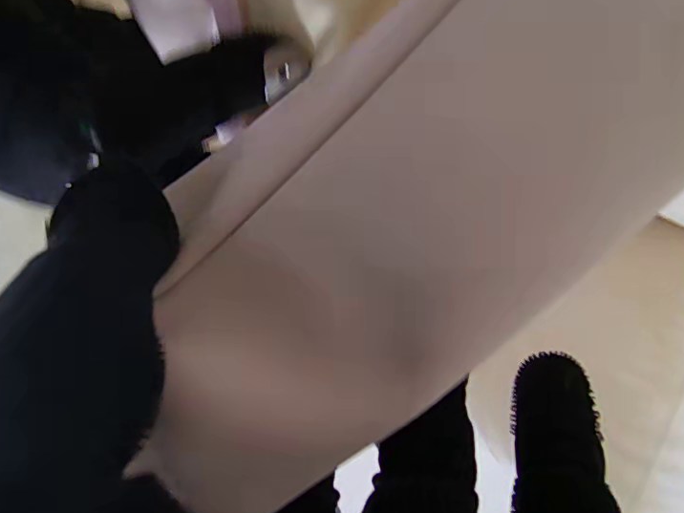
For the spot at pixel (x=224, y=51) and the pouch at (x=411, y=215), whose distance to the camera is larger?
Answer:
spot at pixel (x=224, y=51)
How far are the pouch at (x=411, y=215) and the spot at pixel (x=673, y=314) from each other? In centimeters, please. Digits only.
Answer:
34.6
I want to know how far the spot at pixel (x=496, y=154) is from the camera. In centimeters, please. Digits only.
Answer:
11.0
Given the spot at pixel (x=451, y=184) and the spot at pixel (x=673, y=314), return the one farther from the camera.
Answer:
spot at pixel (x=673, y=314)
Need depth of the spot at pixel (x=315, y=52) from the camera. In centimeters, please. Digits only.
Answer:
16.1
